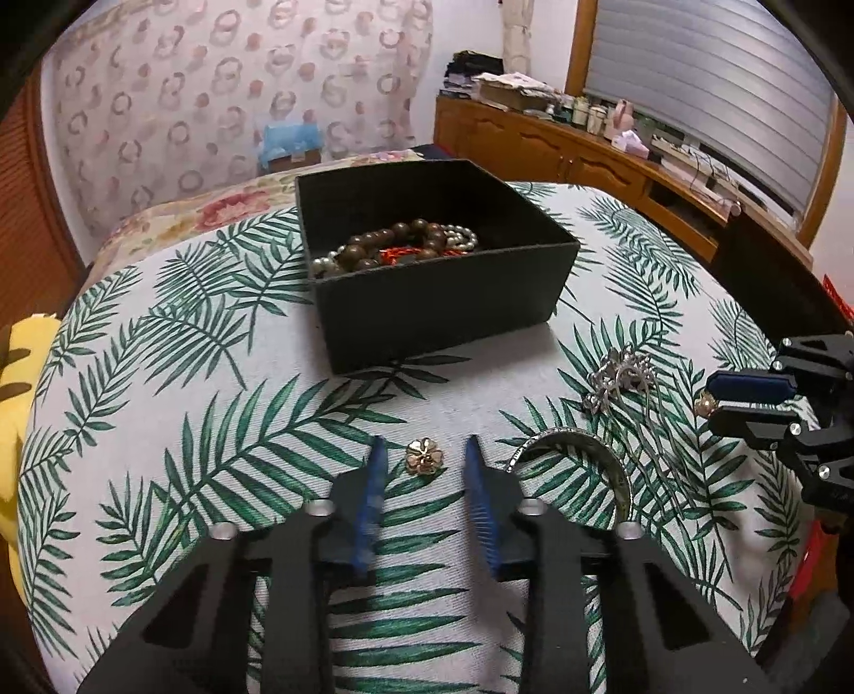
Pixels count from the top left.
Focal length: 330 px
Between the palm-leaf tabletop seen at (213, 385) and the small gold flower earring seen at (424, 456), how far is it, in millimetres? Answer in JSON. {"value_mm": 113}
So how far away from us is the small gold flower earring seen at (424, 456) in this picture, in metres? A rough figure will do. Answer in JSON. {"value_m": 0.13}
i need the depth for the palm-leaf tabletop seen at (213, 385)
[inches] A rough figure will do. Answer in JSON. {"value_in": 6}
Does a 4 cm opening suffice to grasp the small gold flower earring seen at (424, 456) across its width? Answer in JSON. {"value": true}
